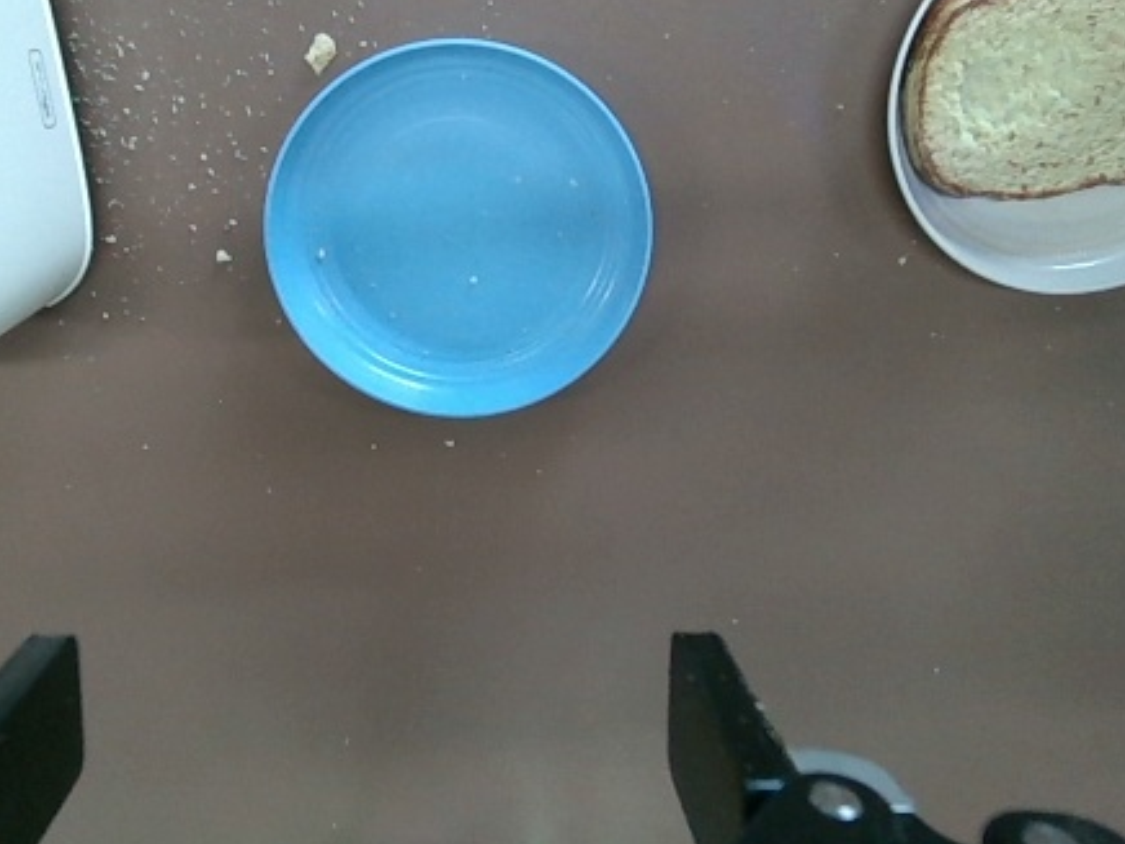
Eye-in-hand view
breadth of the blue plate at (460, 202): 19.7 cm.
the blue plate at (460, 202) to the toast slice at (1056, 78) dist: 29.7 cm.
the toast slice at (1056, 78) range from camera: 48.0 cm.
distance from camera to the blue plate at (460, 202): 52.5 cm.
